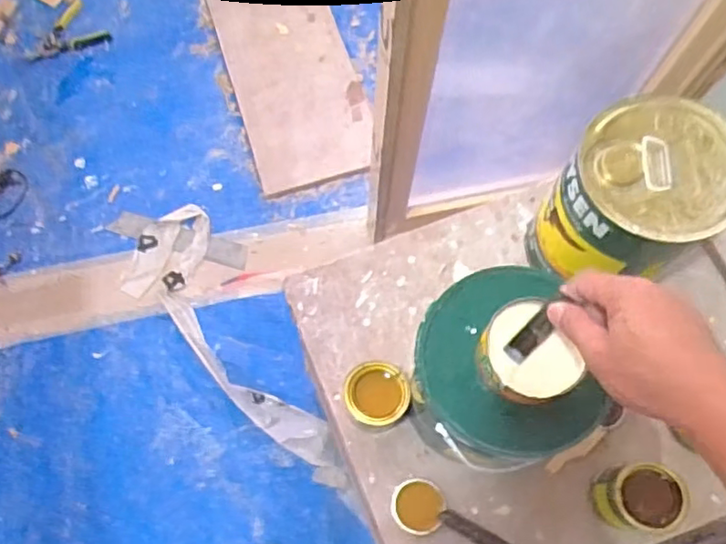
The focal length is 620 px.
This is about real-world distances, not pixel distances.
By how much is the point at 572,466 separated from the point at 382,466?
21.8 cm

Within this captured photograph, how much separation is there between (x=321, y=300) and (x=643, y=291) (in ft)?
1.399

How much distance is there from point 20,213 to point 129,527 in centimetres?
76.2

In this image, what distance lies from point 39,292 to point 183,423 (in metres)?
0.431

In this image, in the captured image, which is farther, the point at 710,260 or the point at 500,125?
the point at 500,125

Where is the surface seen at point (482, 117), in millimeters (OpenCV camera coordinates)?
(205, -266, 1099)

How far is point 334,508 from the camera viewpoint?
3.944 ft

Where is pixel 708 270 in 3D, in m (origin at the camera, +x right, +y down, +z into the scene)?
(0.433, -0.001, 0.809)

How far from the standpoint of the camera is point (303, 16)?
159.1 centimetres

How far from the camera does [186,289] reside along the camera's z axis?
4.435 ft

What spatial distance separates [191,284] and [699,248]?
97.9cm

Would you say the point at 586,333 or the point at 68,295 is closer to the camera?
the point at 586,333

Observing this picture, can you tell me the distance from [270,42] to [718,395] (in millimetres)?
1403

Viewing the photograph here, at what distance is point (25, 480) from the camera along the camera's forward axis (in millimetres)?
1197

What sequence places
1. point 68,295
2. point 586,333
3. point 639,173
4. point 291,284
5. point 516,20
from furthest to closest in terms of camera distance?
point 68,295 → point 516,20 → point 291,284 → point 639,173 → point 586,333

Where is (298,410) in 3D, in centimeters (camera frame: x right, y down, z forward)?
(-13.5, 28.9, 126.3)

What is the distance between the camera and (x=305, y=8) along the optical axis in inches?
62.22

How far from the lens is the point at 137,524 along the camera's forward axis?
1.203 meters

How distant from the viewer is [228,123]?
4.957 feet

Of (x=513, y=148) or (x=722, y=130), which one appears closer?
(x=722, y=130)

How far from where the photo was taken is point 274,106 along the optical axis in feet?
4.941

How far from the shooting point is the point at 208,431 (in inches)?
49.92

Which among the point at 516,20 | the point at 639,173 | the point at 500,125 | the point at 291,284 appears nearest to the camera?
the point at 639,173
